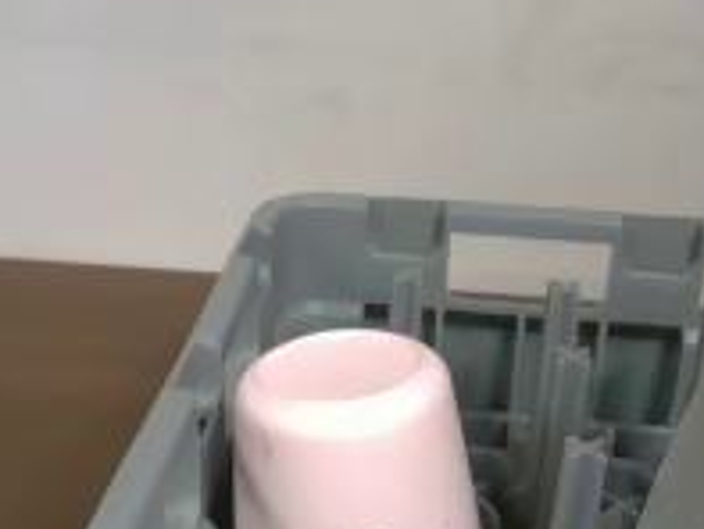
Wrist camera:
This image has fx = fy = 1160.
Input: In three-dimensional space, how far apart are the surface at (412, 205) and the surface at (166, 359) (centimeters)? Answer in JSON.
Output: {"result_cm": 16.1}
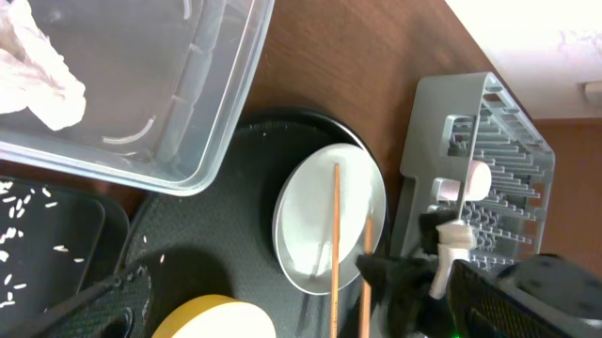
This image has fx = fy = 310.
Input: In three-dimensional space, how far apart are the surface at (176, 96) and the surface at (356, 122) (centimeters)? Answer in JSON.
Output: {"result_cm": 24.2}
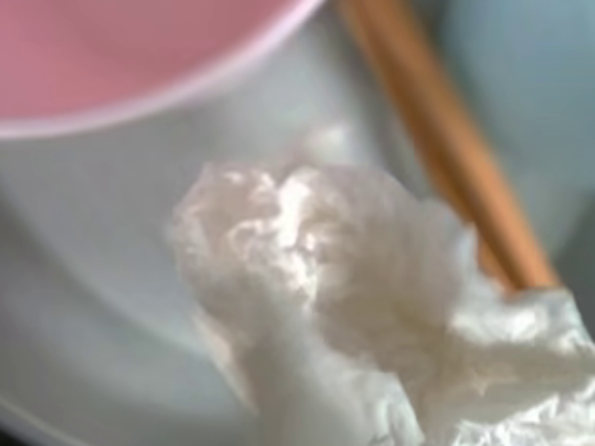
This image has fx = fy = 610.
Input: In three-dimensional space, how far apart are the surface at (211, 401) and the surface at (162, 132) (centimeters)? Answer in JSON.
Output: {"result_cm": 6.2}
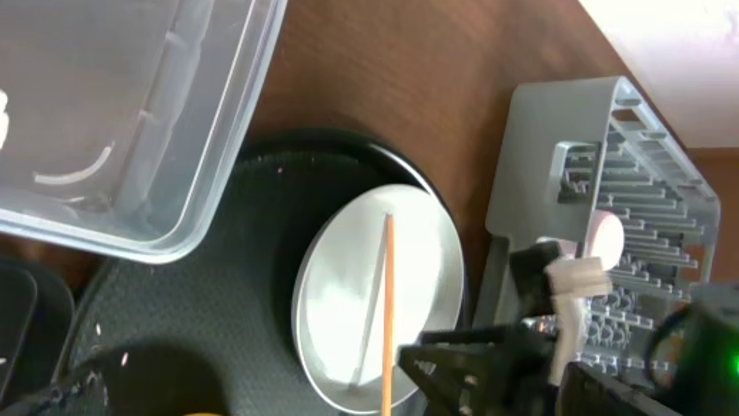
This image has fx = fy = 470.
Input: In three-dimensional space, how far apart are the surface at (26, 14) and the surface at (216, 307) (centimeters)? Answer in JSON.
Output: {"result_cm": 18.7}
